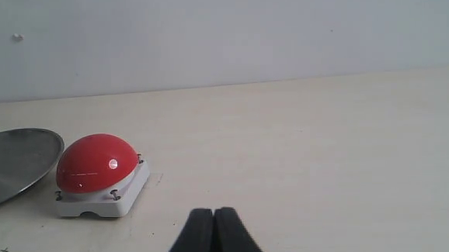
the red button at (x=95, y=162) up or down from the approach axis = down
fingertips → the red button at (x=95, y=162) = 318 mm
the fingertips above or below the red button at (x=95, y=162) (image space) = below
